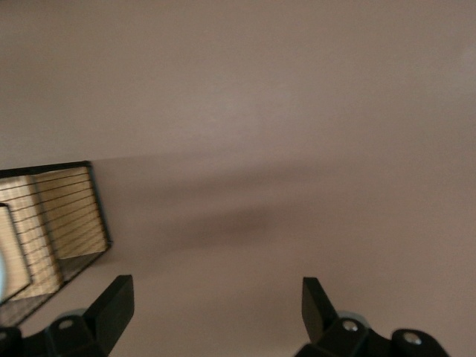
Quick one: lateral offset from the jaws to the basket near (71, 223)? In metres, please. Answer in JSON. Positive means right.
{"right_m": -0.231}

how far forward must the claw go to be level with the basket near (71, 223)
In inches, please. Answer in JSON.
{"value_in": 9.8}

